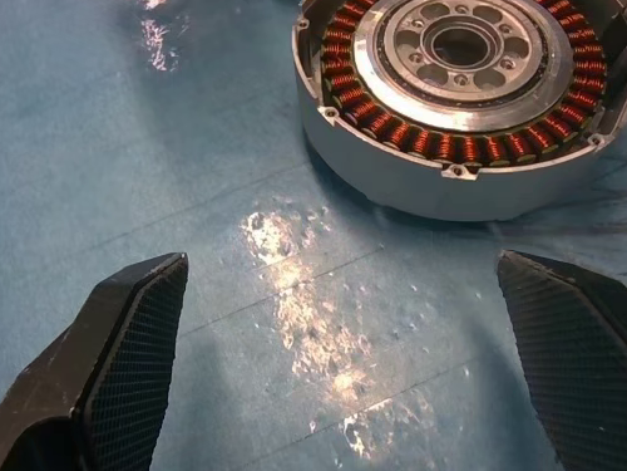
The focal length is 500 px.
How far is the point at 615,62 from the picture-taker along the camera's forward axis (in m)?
0.140

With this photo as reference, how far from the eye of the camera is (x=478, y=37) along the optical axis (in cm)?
14.3

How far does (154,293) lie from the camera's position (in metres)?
0.082

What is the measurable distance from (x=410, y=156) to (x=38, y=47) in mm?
158

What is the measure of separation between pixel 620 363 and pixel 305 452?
7.8 cm

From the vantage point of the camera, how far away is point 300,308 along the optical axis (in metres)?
0.138

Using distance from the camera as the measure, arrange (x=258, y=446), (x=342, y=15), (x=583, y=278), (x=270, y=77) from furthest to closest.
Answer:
(x=270, y=77), (x=342, y=15), (x=258, y=446), (x=583, y=278)

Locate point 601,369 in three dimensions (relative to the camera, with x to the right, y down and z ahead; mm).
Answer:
(41, 19, 73)

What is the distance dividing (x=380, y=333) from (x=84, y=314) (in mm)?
83

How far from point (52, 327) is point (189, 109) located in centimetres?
8.3

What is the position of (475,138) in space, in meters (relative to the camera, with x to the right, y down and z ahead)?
(0.042, -0.025, 0.129)

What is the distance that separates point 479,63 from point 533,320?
0.258 feet

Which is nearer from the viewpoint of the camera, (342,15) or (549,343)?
(549,343)

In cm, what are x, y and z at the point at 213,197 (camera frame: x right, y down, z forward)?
(-3.1, -1.2, 15.4)

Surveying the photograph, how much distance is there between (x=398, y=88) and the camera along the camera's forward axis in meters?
0.135

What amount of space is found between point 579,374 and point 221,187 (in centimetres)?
11.0

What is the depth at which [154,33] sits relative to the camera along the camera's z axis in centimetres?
18.6

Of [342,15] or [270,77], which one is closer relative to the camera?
[342,15]

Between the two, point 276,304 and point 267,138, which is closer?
point 276,304

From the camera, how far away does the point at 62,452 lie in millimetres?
57

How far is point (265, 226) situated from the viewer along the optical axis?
0.149 m

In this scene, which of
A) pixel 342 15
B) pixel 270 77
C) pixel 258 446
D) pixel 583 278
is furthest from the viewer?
pixel 270 77

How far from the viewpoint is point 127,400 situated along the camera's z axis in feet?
0.228
